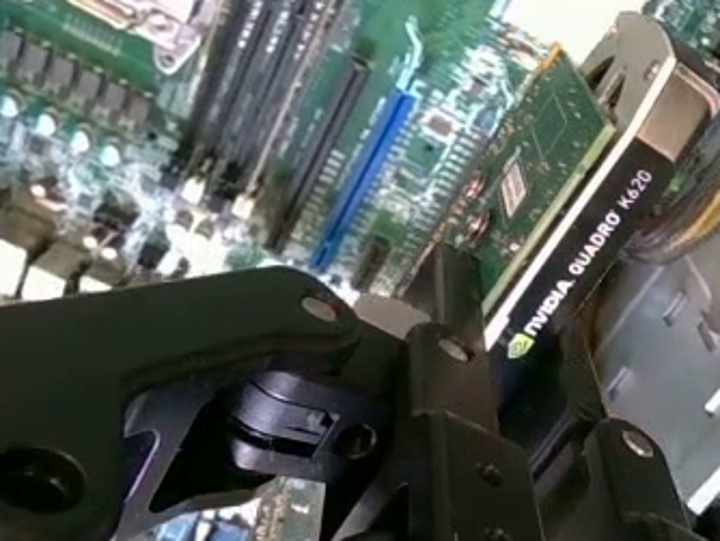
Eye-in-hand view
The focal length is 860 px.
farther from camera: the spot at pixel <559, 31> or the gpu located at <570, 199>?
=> the spot at pixel <559, 31>
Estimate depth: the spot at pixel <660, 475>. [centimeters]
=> 11.8 cm
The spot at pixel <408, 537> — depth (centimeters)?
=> 8.5 cm
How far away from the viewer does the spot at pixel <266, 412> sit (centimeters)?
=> 10.9 cm
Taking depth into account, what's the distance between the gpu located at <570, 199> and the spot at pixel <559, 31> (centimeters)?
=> 22.4 cm
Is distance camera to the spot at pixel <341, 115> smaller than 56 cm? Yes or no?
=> yes
